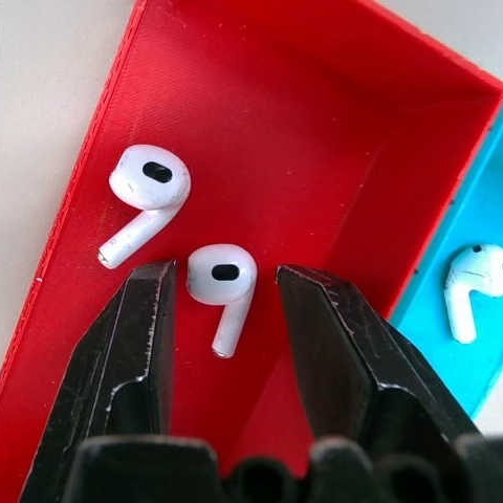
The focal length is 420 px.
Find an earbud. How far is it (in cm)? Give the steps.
Location: (150, 178)
Endpoints: (103, 265), (168, 152)
Apparent size = sqrt((168 - 103)^2 + (265 - 152)^2) = 130 px
Real size: about 3.2 cm
Depth = focal length * real size / apparent size = 420 * 3.2 / 130 = 10.3 cm
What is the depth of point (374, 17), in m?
0.073
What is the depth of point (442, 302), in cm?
12.6
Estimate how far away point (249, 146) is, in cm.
10.6
